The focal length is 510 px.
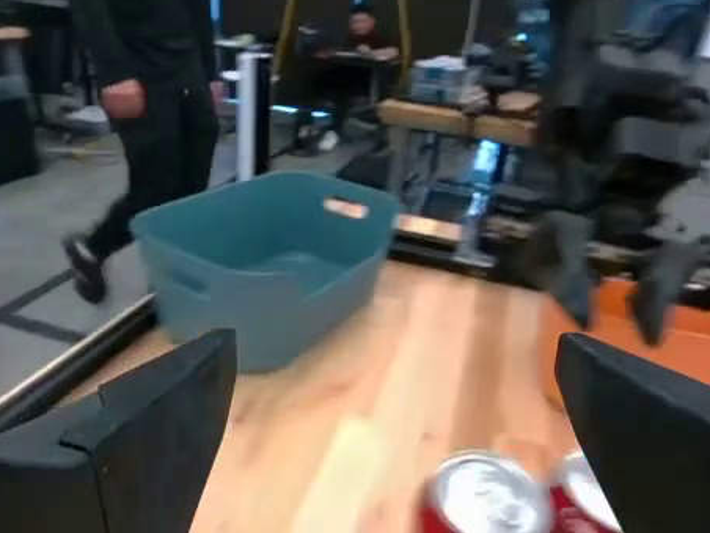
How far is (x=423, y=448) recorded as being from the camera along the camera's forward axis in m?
0.43

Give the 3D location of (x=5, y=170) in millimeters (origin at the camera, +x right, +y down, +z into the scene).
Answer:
(-2309, -633, 3323)

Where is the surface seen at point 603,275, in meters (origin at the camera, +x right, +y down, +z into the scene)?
(0.180, 0.007, 0.366)

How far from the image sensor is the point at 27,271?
2.45 metres

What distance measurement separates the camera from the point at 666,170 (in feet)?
1.07

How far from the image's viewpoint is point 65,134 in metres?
4.25

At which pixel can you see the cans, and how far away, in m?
(483, 499), 0.245 m

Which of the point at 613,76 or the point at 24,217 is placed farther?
the point at 24,217

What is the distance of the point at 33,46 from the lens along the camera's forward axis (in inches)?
143.20

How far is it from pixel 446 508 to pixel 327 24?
369.4 cm

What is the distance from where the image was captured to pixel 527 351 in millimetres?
577

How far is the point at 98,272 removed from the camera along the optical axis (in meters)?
2.24

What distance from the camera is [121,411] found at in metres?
0.07

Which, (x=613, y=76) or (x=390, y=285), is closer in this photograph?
(x=613, y=76)

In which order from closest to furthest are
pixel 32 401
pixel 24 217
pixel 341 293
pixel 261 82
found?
pixel 32 401
pixel 341 293
pixel 261 82
pixel 24 217

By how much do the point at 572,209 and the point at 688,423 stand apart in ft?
1.10

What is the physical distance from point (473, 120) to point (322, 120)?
2.15 meters

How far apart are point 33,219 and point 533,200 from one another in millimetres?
3317
